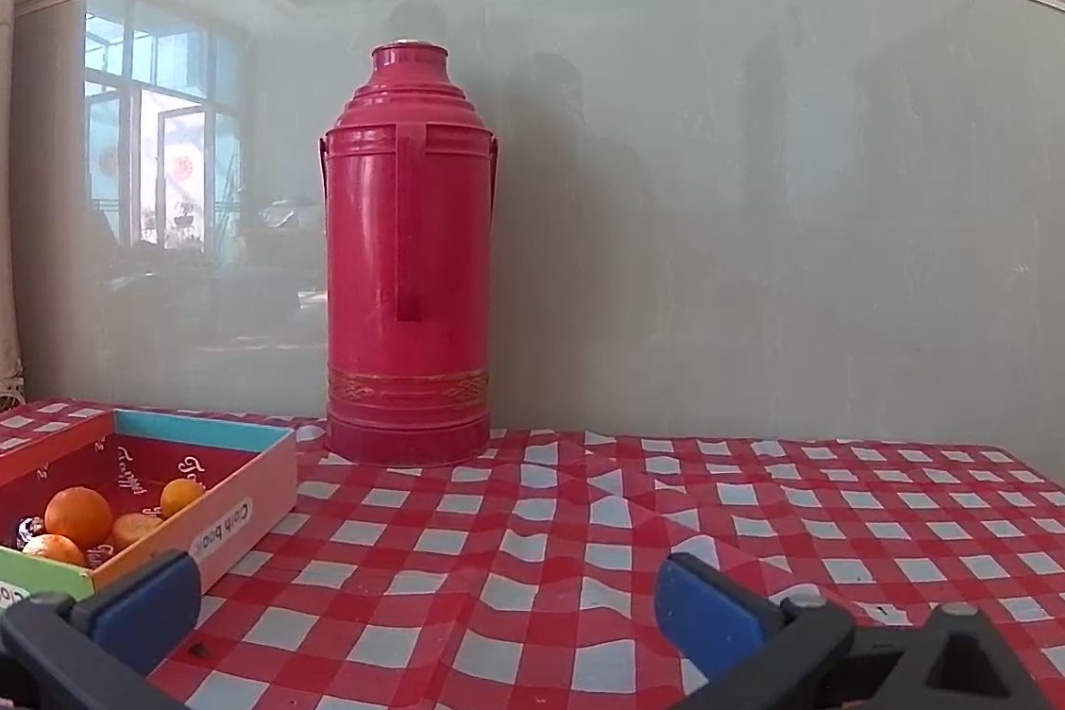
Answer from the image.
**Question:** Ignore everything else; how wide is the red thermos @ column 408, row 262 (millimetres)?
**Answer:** Approximately 143 mm

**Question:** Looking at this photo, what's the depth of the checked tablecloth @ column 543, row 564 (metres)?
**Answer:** Approximately 0.417 m

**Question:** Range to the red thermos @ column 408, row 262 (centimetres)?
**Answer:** Approximately 54.3 cm

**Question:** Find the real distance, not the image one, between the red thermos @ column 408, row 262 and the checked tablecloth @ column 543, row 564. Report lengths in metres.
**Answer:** Approximately 0.256 m

